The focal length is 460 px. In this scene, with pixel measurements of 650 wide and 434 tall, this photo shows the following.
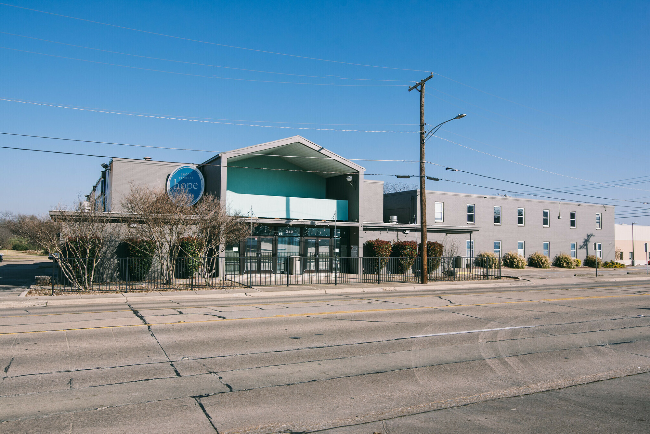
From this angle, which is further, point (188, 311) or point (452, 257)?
point (452, 257)

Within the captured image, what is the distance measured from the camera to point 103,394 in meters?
6.22

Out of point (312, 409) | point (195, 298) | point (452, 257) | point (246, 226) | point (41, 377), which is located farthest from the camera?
point (452, 257)

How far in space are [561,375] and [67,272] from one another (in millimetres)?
19814

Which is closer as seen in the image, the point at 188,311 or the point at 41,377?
the point at 41,377

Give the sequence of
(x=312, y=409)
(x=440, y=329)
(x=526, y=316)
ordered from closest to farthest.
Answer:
1. (x=312, y=409)
2. (x=440, y=329)
3. (x=526, y=316)

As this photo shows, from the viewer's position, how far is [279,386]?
6680 mm

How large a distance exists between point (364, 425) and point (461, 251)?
32.8m

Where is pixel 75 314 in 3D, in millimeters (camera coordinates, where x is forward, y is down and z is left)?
(13289, 2831, 7209)

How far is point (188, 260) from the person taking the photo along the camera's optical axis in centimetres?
2416

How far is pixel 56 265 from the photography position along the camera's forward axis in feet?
62.8

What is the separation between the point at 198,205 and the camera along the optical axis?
22.7 m

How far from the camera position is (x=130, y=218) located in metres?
22.6

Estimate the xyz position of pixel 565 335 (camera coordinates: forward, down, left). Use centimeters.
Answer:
(1077, 278, -563)

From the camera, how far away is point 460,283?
26297 millimetres

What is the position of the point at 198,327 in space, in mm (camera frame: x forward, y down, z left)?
(11172, 2696, 3072)

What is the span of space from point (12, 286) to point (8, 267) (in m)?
19.3

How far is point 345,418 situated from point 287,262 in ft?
74.4

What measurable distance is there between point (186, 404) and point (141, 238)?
58.4ft

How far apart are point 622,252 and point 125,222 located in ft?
177

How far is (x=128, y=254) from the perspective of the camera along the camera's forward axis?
23.5 meters

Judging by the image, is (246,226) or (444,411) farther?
(246,226)

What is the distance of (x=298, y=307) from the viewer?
50.3 feet
